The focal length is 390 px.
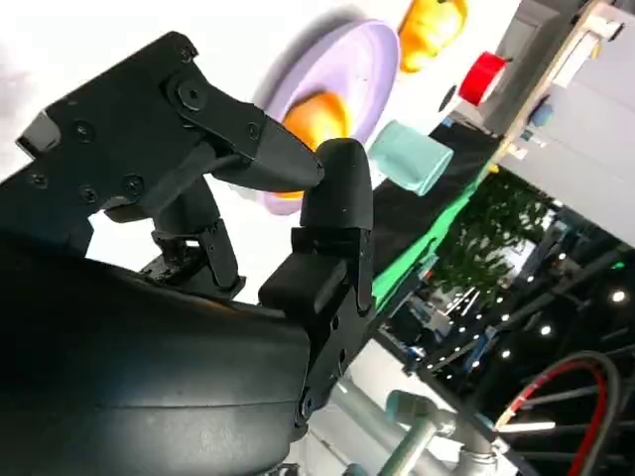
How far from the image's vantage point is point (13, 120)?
162 mm

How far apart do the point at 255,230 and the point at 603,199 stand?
8.523ft

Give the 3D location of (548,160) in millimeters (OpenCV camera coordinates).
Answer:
(1367, -485, 2291)

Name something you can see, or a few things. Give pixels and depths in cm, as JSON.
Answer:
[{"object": "plate", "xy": [352, 74], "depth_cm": 36.6}]

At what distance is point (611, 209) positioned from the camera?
2322 mm

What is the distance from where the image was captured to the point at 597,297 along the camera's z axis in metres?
4.42

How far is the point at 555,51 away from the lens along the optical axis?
1.71 meters

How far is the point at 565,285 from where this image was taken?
4501mm

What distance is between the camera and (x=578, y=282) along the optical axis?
14.593 feet

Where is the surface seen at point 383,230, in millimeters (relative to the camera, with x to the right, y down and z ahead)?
(172, -29, 1025)

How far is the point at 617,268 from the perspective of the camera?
170.69 inches

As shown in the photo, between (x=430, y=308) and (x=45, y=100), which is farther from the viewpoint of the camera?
(x=430, y=308)

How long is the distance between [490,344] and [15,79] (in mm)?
5493

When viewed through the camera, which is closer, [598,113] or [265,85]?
[265,85]

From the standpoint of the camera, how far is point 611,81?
71.25 inches

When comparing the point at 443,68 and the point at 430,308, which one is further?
the point at 430,308

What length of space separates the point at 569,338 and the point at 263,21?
534.3cm
